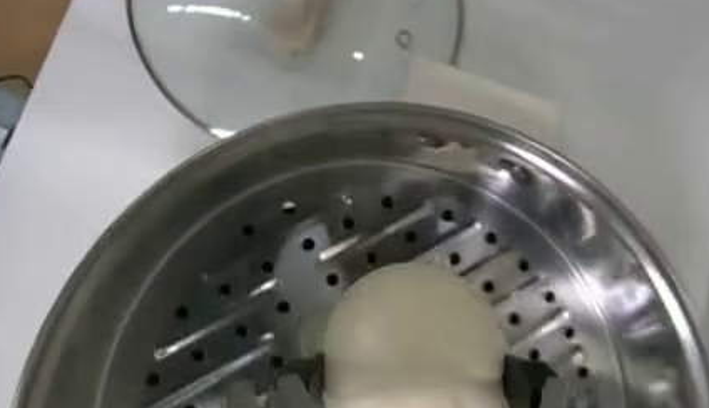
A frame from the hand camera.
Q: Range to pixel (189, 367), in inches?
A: 11.0 inches
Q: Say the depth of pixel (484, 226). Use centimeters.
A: 30.1 centimeters
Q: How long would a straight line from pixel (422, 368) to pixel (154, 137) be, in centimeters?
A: 32.5 centimeters
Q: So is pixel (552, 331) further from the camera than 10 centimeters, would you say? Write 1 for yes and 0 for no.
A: 1
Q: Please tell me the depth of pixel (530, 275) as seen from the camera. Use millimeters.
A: 297 millimeters
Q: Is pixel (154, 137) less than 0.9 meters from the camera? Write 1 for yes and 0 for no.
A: 1
